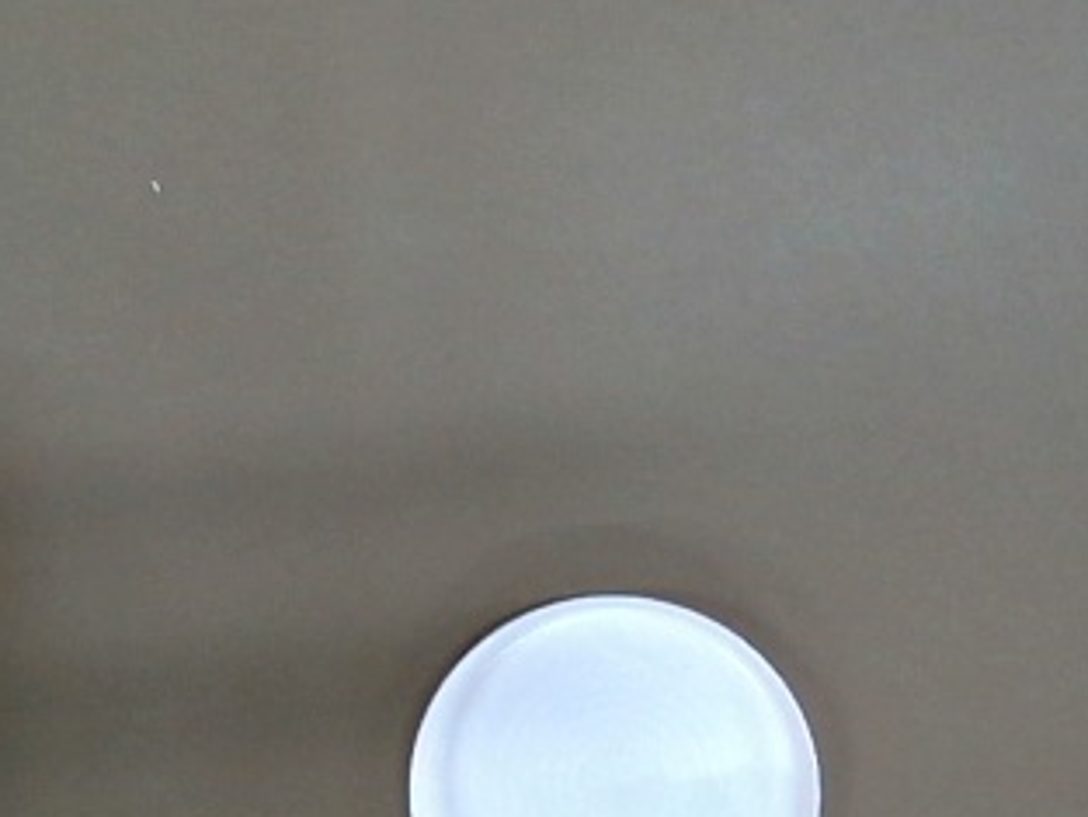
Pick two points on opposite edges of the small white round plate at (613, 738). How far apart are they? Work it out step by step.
Real size ≈ 18.3 cm
Opposite edges: (411, 792), (818, 792)
Size in the image = 818 - 411 = 407 px
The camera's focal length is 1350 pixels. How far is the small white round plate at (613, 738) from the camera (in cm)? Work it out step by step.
Depth = focal length * real size / size in the image = 1350 * 18.3 / 407 = 60.7 cm
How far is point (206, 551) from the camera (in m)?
0.610
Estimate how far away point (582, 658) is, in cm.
60.8
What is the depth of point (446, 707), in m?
0.605
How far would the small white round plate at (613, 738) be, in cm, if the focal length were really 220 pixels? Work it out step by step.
Depth = focal length * real size / size in the image = 220 * 18.3 / 407 = 9.9 cm
